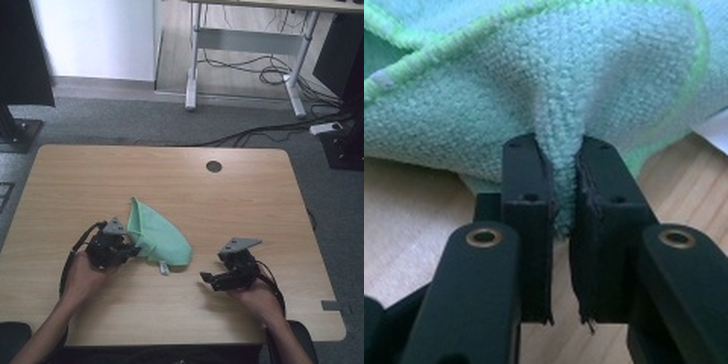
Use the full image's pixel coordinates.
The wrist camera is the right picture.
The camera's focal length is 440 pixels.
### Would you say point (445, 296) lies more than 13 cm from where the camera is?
No

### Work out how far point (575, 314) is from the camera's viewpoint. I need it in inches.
4.9 in

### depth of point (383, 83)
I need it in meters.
0.094 m

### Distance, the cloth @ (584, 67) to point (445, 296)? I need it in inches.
2.2 in

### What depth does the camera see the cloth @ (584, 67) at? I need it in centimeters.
9.2 cm

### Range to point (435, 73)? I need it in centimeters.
9.5 cm

